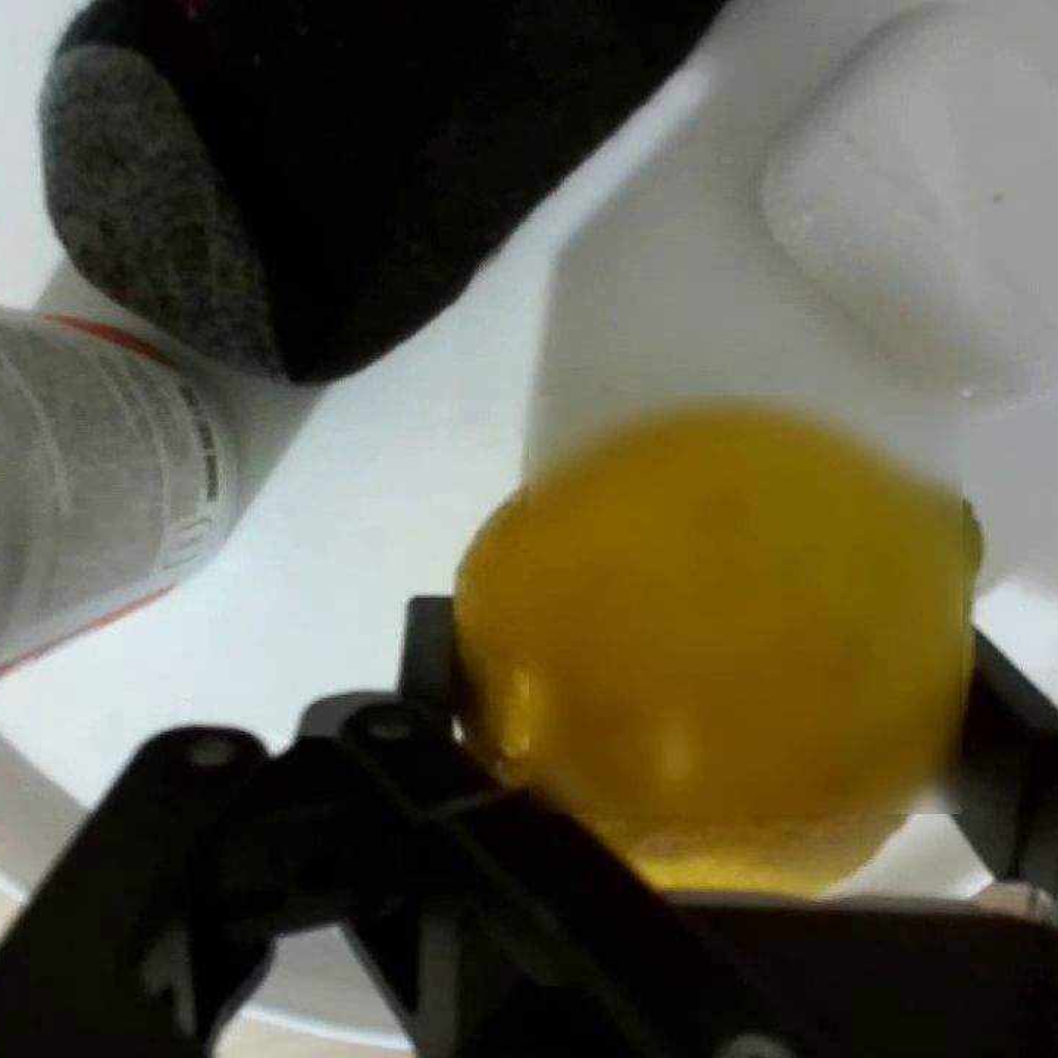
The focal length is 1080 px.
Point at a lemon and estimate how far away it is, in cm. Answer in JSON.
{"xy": [720, 587], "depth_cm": 13.3}
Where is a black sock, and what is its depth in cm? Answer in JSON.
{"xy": [382, 160], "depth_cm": 16.8}
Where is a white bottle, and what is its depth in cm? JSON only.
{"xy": [60, 470], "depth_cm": 12.4}
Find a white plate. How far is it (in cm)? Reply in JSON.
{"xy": [398, 485], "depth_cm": 19.5}
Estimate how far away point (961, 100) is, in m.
0.164
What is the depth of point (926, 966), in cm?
8.9
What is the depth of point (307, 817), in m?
0.113
